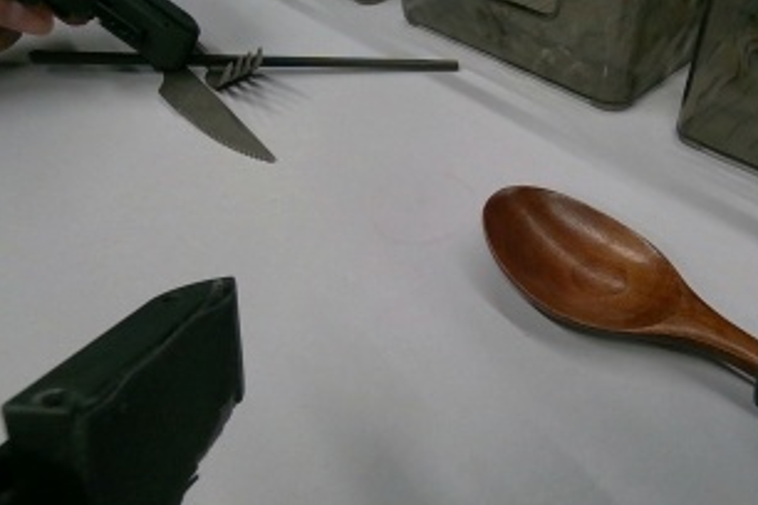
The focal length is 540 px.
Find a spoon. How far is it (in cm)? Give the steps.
Position in the image: (583, 266)
Endpoints: (601, 330), (645, 242)
Apparent size = √((645 − 601)² + (330 − 242)²) = 98 px
Real size ≈ 2.9 cm
Depth = focal length × real size ÷ apparent size = 540 × 2.9 ÷ 98 = 16.0 cm
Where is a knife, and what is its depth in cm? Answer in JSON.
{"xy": [187, 92], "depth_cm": 27.5}
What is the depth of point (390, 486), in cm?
13.3
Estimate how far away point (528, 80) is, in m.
0.249
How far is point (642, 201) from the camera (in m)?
0.190
